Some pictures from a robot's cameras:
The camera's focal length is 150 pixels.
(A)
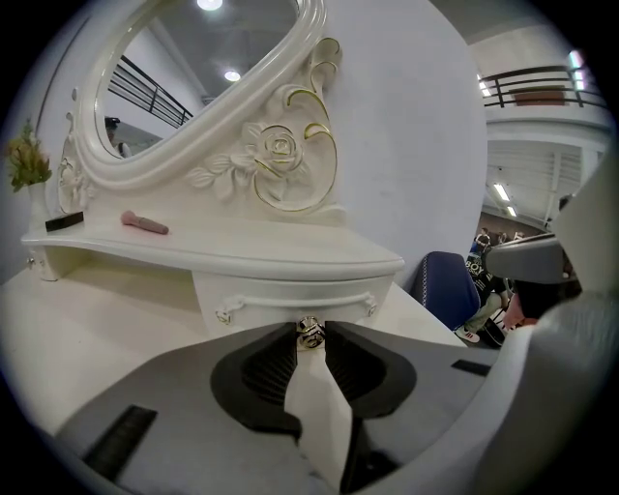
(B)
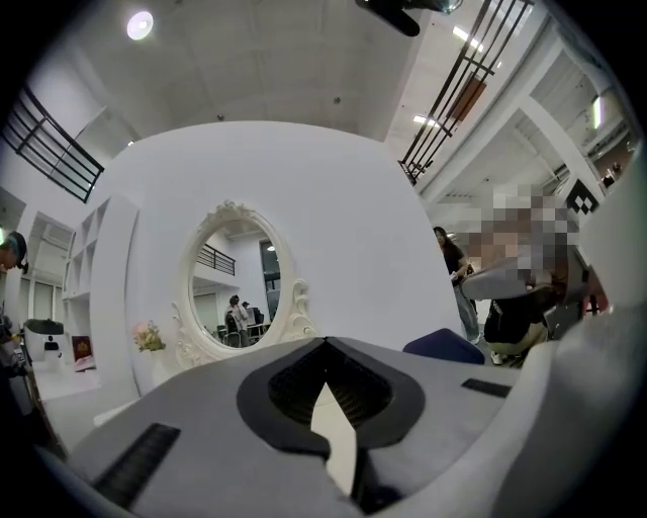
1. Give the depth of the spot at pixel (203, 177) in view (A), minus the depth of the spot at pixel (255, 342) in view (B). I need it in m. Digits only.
-0.366
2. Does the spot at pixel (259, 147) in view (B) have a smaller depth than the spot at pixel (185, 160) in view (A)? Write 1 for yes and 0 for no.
0
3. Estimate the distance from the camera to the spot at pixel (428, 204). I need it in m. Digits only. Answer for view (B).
3.255
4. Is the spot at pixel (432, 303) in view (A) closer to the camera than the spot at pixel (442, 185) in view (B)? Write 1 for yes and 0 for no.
1
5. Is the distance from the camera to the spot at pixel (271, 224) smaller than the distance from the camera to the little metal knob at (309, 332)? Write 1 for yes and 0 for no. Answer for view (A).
0
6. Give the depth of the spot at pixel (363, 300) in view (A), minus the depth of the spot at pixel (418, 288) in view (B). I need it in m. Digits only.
-0.532
